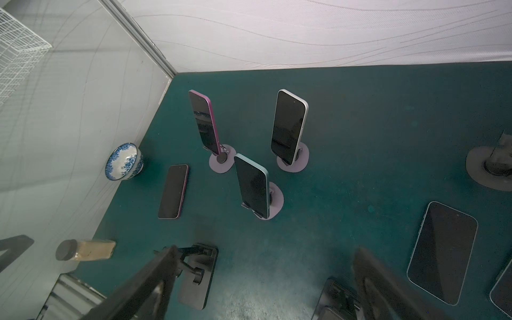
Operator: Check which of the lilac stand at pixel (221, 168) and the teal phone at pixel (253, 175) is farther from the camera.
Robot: the lilac stand
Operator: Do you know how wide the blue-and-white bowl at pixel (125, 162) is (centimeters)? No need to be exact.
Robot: about 13 cm
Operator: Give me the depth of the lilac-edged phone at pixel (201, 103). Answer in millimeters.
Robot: about 384 mm
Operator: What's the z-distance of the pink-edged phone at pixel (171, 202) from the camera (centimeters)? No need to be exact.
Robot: about 52 cm
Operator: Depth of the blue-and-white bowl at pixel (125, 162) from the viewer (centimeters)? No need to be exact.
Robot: about 59 cm
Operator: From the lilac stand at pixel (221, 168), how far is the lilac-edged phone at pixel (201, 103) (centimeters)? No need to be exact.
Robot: about 20 cm
